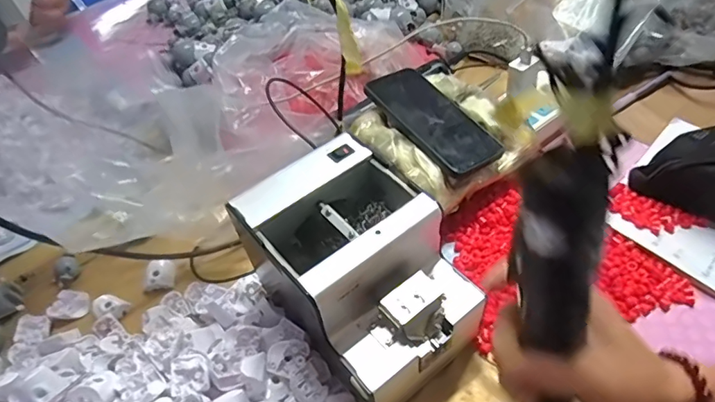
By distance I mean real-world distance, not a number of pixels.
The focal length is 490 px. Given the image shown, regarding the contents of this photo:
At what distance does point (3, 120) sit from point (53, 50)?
0.35 m

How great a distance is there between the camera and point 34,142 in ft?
2.23

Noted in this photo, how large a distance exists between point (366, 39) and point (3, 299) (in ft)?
1.67

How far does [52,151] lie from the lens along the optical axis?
67.6cm

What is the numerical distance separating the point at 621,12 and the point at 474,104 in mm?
372

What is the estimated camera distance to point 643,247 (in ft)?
1.64

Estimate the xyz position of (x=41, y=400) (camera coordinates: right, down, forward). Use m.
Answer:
(-0.256, 0.163, 0.409)

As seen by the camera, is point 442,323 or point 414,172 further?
point 414,172

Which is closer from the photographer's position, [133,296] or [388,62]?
[133,296]

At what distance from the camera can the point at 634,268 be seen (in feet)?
1.58

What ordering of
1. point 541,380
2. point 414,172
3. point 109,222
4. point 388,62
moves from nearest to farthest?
point 541,380 → point 109,222 → point 414,172 → point 388,62

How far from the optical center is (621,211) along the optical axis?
534 millimetres

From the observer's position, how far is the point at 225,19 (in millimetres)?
861

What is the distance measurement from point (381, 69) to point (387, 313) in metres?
0.41

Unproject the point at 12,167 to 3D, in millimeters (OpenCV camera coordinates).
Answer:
(-433, -41, 655)

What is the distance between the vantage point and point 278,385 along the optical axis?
1.347 ft

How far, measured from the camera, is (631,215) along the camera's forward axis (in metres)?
0.53

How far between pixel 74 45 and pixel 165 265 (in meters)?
0.67

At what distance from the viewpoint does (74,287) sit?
0.55 meters

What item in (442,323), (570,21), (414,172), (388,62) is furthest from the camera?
(570,21)

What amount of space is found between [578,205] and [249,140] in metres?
0.44

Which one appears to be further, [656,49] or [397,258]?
[656,49]

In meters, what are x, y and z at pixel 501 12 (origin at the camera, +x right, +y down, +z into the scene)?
(0.229, -0.295, 0.783)
